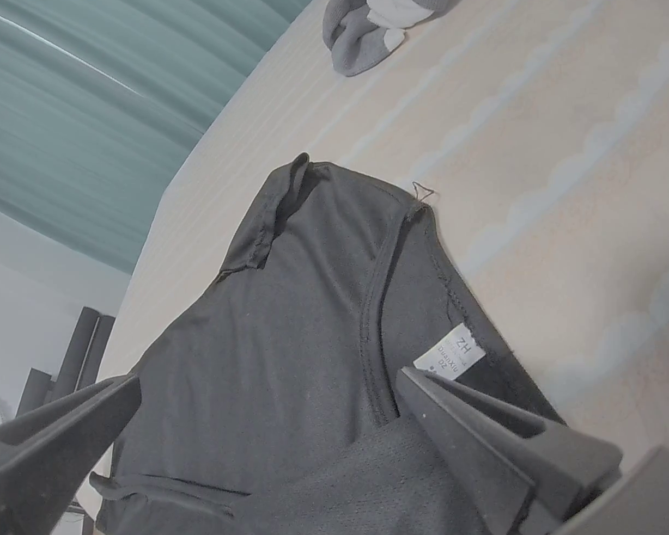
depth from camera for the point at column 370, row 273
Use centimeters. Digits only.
19.0
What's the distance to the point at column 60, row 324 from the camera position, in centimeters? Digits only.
156.0
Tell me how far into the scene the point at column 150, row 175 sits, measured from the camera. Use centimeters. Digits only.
152.5
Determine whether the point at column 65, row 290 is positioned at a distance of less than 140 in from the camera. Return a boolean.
True
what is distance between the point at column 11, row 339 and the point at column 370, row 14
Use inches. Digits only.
106.1
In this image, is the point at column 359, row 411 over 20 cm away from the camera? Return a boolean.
False
